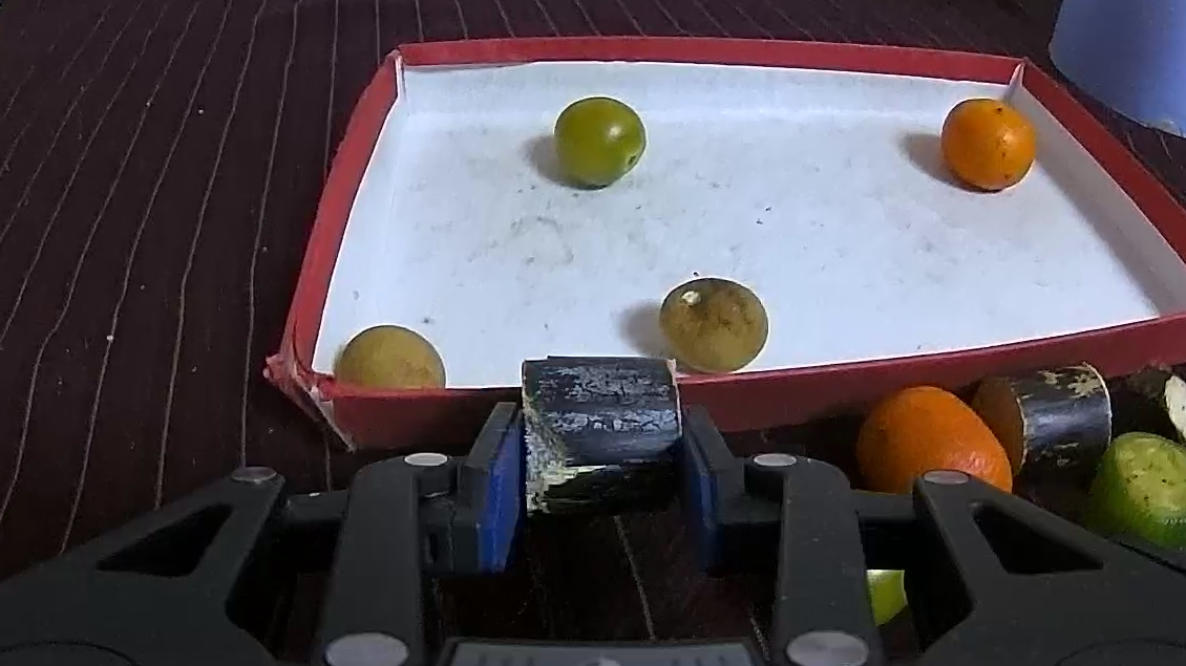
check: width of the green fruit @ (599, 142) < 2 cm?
nope
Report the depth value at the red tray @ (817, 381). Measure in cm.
The depth of the red tray @ (817, 381) is 19.3 cm.
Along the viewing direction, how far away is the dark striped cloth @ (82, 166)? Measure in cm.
The dark striped cloth @ (82, 166) has a depth from the camera of 30.5 cm.
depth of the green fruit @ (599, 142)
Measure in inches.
Looking through the camera, the green fruit @ (599, 142) is about 11.5 in away.
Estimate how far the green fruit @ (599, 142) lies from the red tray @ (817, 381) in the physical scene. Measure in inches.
The straight-line distance between the red tray @ (817, 381) and the green fruit @ (599, 142) is 5.3 in.
